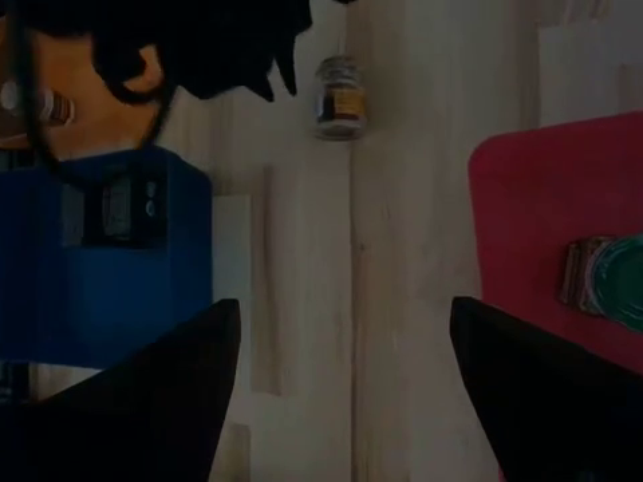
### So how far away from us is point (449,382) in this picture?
12.8 inches.

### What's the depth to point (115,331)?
Looks like 17.1 inches.

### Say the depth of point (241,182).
About 15.6 inches from the camera.

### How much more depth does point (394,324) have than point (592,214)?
The gap is 1.8 inches.

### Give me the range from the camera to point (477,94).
Point (477,94) sits about 12.9 inches away.

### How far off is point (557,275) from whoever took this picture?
About 11.9 inches.

